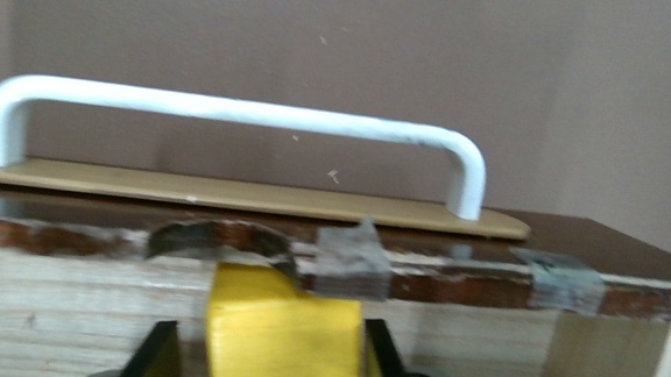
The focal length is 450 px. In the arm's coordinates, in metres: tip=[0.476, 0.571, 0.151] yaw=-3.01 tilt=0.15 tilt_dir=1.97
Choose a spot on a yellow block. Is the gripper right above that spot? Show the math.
Yellow block: pixel (283, 346)
Spot straight below the gripper: (271, 337)
Offset right in the image ≈ 0.004 m
Offset up in the image ≈ 0.016 m
Image right, in the arm's axes = (cos(yaw), sin(yaw)) = (cos(-3.01), sin(-3.01)) = (-0.991, -0.131)
Image up, in the arm's axes = (-sin(yaw), cos(yaw)) = (0.131, -0.991)
Move = offset right × image right + offset up × image up = 0.004 × (-0.991, -0.131) + 0.016 × (0.131, -0.991) = (-0.002, -0.016) m
New position = tip + move = (0.476, 0.571) + (-0.002, -0.016) = (0.474, 0.555) m
Length of the move = √((-0.002)² + (-0.016)²) = 0.016 m
Lined up (within 0.02 m)? 0.016 < 0.02, so yes
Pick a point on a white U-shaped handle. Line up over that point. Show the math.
White U-shaped handle: pixel (4, 113)
Spot straight below the gripper: (271, 337)
Offset right in the image ≈ -0.080 m
Offset up in the image ≈ 0.084 m
Image right, in the arm's axes = (cos(yaw), sin(yaw)) = (cos(-3.01), sin(-3.01)) = (-0.991, -0.131)
Image up, in the arm's axes = (-sin(yaw), cos(yaw)) = (0.131, -0.991)
Move = offset right × image right + offset up × image up = -0.080 × (-0.991, -0.131) + 0.084 × (0.131, -0.991) = (0.090, -0.073) m
New position = tip + move = (0.476, 0.571) + (0.090, -0.073) = (0.566, 0.498) m
Length of the move = √(0.090² + (-0.073)²) = 0.116 m
Already lined up (within 0.02 m)? 0.116 ≥ 0.02, so no
